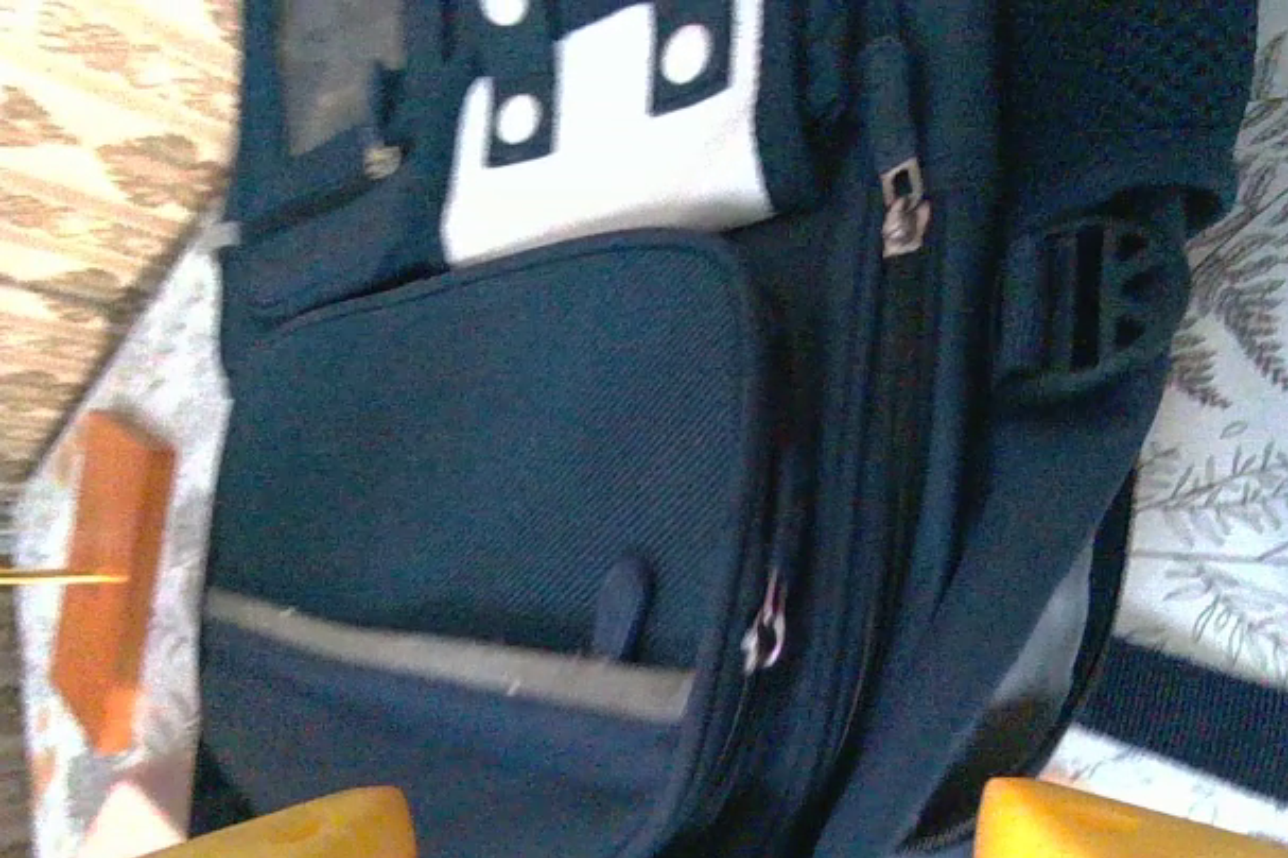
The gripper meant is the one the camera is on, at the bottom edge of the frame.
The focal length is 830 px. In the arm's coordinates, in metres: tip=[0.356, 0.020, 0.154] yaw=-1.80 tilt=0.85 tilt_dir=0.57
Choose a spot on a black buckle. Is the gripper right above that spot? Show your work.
Black buckle: pixel (1093, 298)
Where the gripper would land: (947, 738)
Offset right in the image: about 0.028 m
Offset up in the image: about 0.078 m
Image right, in the arm's axes = (cos(yaw), sin(yaw)) = (cos(-1.80), sin(-1.80)) = (-0.227, -0.974)
Image up, in the arm's axes = (-sin(yaw), cos(yaw)) = (0.974, -0.227)
Move = offset right * image right + offset up * image up = 0.028 * (-0.227, -0.974) + 0.078 * (0.974, -0.227) = (0.070, -0.045) m
Goal = tip + move = (0.356, 0.020) + (0.070, -0.045) = (0.426, -0.025) m
Length of the move = sqrt(0.070^2 + (-0.045)^2) = 0.083 m
Lined up (within 0.02 m)? 0.083 >= 0.02, so no
